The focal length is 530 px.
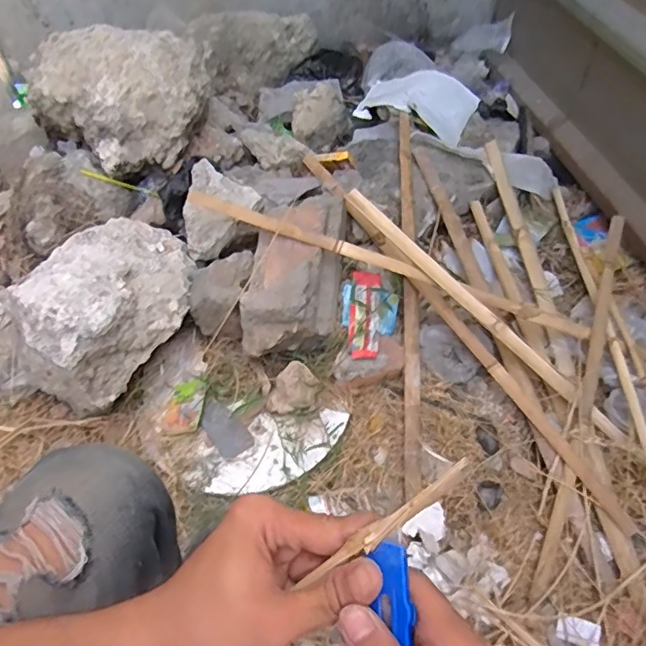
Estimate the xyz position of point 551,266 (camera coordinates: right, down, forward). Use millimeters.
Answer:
(459, -113, 1096)

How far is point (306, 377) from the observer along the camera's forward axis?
923 millimetres

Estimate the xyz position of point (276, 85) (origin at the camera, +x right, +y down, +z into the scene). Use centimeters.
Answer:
(-12.5, -63.0, 144.1)

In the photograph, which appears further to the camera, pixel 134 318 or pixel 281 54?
pixel 281 54

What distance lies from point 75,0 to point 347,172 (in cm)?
83.2

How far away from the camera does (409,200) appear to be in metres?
1.119

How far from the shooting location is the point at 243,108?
1364 mm

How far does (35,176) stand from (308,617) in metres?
1.144

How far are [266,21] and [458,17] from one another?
1.747 ft

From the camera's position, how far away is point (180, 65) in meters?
1.094

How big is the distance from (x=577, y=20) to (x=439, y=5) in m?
0.435

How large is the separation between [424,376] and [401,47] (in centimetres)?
93.3

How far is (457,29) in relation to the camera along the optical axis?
151.5 centimetres

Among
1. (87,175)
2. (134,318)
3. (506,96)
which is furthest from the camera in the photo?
(506,96)

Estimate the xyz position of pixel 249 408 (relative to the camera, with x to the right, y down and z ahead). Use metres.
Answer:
(-0.128, 0.149, 0.914)

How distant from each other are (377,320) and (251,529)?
732mm

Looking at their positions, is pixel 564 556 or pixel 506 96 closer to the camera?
pixel 564 556

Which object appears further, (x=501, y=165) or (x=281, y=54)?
(x=281, y=54)

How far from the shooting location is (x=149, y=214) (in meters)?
1.096

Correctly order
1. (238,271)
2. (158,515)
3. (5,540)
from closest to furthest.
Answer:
1. (5,540)
2. (158,515)
3. (238,271)

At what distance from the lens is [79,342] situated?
2.546ft

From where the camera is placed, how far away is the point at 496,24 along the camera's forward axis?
1.440 meters

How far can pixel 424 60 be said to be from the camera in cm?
139.5
